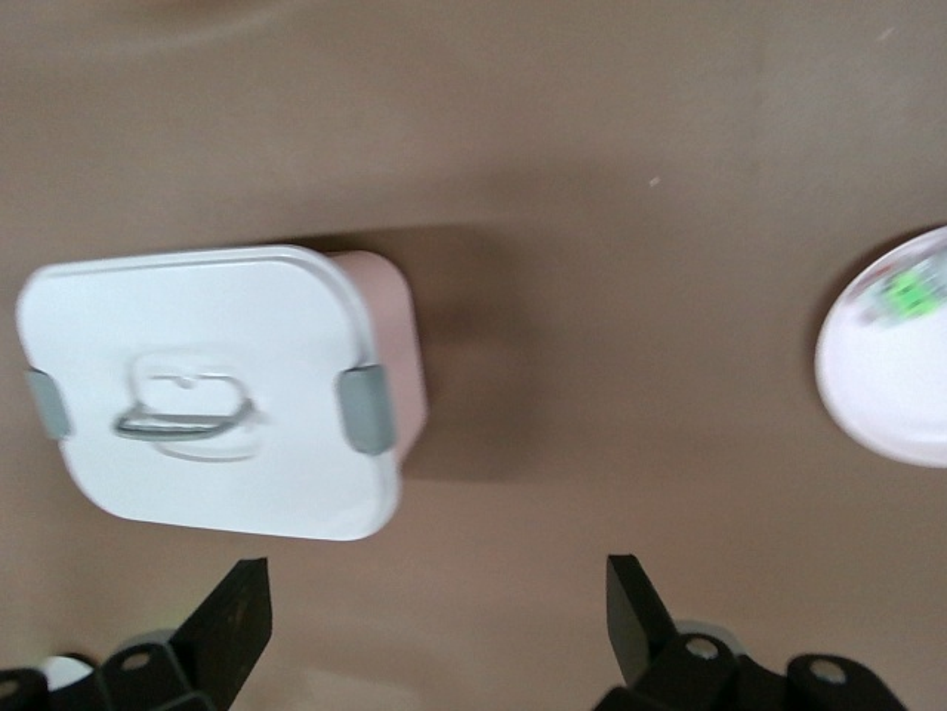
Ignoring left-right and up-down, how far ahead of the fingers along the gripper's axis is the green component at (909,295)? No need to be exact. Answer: Still 24 cm.
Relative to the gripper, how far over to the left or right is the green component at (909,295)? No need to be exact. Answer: Approximately 32 cm to the right.
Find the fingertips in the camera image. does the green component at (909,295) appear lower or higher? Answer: The green component at (909,295) is higher in the camera image.
